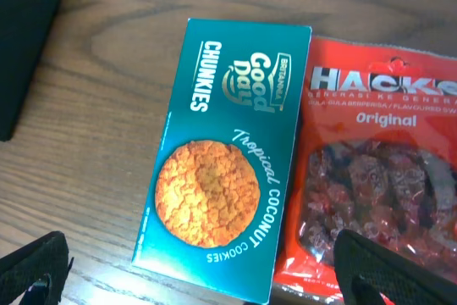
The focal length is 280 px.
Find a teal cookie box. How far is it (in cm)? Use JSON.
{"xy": [236, 96], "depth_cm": 16.5}
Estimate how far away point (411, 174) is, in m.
0.151
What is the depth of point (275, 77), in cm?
16.3
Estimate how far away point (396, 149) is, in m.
0.156
